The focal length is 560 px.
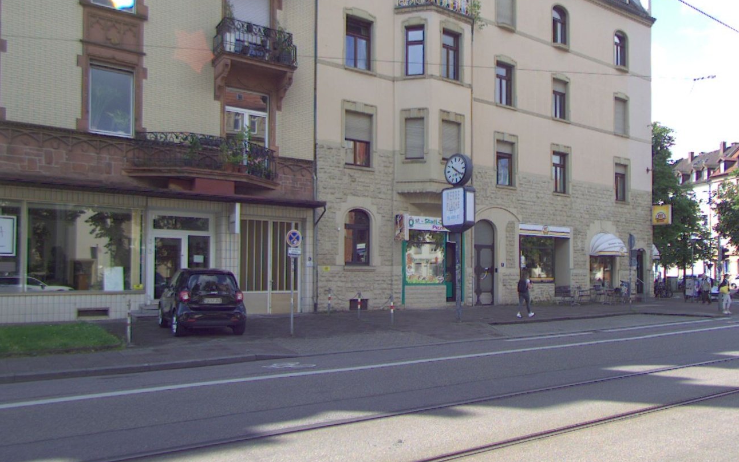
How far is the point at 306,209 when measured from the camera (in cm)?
1959

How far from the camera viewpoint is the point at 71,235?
2064 centimetres

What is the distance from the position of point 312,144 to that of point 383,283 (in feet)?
18.2

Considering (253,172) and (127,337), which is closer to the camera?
(127,337)

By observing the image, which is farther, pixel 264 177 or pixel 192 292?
pixel 264 177

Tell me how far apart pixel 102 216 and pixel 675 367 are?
63.6ft

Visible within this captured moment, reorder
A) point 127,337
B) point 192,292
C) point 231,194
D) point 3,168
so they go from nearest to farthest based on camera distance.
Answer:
point 127,337
point 192,292
point 3,168
point 231,194

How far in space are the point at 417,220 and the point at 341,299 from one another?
436 cm

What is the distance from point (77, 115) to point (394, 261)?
37.2 ft

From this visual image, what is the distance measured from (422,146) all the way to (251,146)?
662 cm

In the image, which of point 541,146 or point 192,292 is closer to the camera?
point 192,292

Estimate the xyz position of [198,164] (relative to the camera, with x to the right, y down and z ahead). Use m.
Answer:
(-5.01, -1.87, 16.84)

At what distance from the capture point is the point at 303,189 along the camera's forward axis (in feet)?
64.3

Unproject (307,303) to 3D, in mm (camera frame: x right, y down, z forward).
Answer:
(-2131, 2409, 19439)

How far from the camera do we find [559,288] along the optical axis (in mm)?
26720

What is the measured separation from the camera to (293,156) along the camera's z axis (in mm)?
19437

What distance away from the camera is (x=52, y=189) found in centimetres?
1550

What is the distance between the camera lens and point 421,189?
21.4 metres

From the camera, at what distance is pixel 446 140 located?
2203 cm

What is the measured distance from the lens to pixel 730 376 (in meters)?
7.77

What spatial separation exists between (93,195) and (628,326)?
638 inches

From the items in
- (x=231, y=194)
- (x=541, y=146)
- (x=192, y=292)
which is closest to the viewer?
(x=192, y=292)

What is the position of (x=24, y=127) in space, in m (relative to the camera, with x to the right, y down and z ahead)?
(-9.04, -2.60, 15.24)
